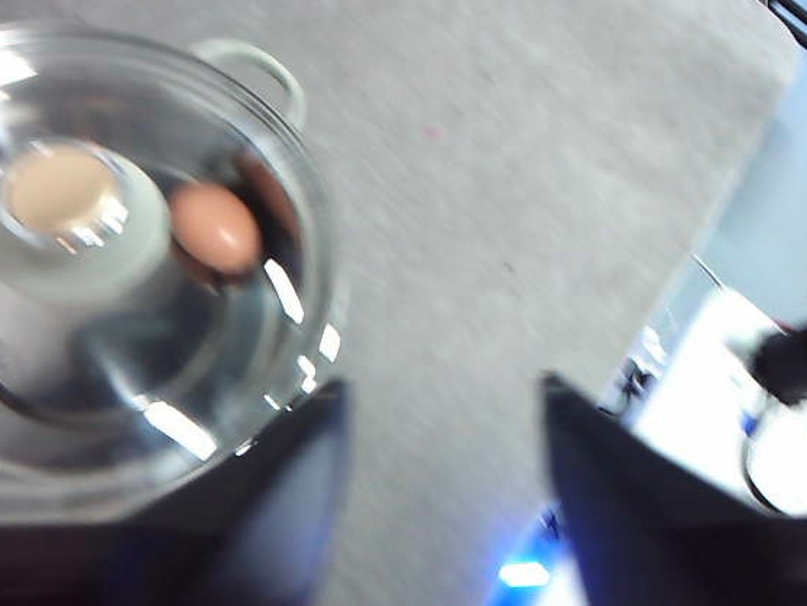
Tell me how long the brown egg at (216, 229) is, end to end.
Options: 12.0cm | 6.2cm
6.2cm
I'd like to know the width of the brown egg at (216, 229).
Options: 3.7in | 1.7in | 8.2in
1.7in
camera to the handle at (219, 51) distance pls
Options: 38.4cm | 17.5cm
38.4cm
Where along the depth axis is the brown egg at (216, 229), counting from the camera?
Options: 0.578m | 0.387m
0.387m
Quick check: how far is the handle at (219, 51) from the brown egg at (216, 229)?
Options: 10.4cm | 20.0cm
10.4cm
